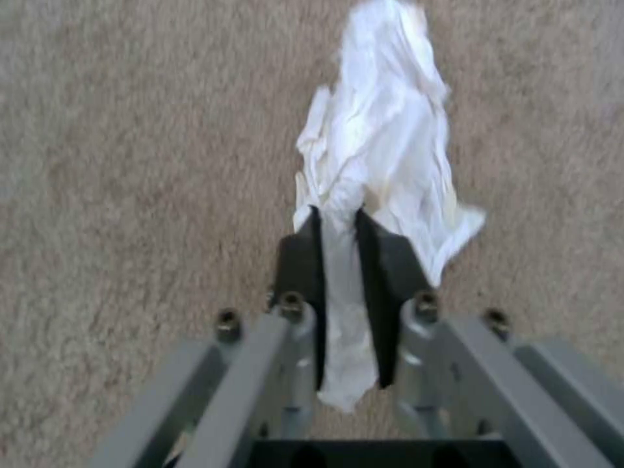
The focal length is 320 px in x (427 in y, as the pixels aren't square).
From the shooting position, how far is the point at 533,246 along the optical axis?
0.503ft

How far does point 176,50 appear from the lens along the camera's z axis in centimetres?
15.9

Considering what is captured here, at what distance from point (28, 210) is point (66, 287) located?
1.29 inches

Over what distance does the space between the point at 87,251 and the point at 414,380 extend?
138 millimetres

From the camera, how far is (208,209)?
145 millimetres

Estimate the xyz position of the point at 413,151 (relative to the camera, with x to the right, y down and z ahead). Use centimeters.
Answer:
(4.4, -2.7, 14.0)

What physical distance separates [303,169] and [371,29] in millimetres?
58

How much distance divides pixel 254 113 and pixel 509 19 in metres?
0.149

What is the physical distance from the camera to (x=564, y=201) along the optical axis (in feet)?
0.521

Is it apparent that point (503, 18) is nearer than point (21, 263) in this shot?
No

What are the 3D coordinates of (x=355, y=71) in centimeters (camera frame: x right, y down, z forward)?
(1.9, -5.5, 14.4)

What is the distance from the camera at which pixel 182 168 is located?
14.8 cm

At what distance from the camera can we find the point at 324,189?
13.6 cm

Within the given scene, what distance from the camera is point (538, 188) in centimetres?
15.9

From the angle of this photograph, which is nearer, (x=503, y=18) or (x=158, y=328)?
(x=158, y=328)

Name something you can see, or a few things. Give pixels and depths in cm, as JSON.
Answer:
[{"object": "carpet", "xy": [130, 162], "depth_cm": 14.6}, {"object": "white tissue", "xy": [383, 143], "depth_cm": 13.6}]

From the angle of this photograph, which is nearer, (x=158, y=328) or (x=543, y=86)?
(x=158, y=328)

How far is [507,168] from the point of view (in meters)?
0.160
